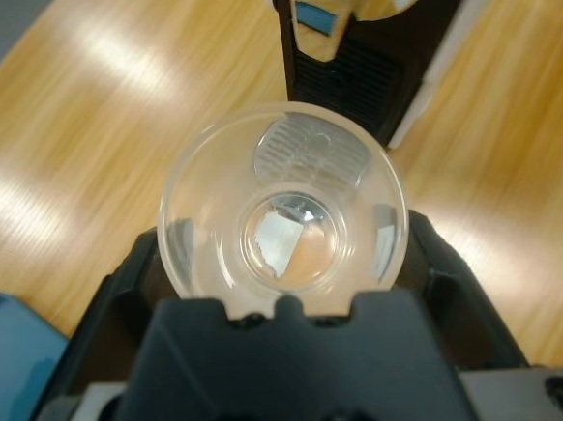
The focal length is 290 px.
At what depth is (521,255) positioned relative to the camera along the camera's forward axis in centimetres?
23.3

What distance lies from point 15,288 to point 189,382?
0.33 m

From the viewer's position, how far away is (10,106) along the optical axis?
31.8 cm

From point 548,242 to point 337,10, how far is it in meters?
0.25

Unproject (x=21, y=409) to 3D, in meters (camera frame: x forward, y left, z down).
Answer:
(0.229, 0.227, 0.173)

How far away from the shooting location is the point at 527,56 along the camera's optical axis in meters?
0.28

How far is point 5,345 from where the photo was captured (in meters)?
0.24

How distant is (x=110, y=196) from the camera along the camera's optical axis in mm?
278

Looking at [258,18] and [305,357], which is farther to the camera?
[258,18]

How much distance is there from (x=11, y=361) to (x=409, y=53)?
383 millimetres

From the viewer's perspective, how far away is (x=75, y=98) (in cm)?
31.2

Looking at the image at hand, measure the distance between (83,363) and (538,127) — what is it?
14.10 inches

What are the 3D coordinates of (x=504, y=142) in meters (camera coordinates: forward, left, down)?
(0.260, -0.200, -0.061)

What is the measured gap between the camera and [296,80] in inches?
8.61

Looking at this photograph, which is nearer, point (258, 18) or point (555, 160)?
point (555, 160)

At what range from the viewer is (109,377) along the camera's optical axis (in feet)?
0.23

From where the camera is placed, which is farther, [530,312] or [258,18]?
[258,18]
